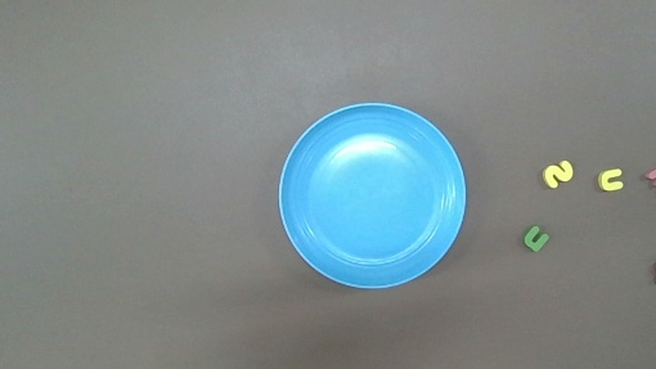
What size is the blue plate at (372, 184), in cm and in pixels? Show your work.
Real size ~ 19.7 cm
Edge pixels: (279, 195), (464, 195)
Apparent size = 464 - 279 = 185 px
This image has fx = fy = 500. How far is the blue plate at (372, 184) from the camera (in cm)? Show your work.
Distance = focal length * real size / apparent size = 500 * 19.7 / 185 = 53.2 cm
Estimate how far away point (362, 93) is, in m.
0.540
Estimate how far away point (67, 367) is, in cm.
56.1
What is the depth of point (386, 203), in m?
0.548
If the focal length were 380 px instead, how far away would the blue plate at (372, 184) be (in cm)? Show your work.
Distance = focal length * real size / apparent size = 380 * 19.7 / 185 = 40.5 cm
